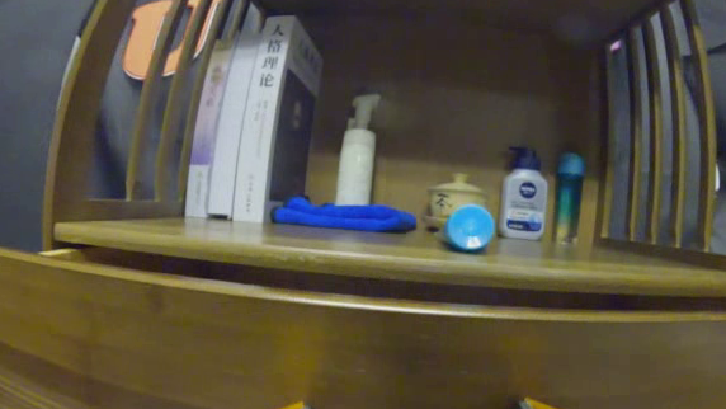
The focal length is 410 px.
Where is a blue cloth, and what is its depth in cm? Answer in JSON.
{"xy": [375, 219], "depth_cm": 42.2}
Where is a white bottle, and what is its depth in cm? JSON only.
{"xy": [522, 221], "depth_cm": 51.1}
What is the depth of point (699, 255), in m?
0.300
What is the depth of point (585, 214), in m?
0.553
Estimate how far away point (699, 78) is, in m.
0.305
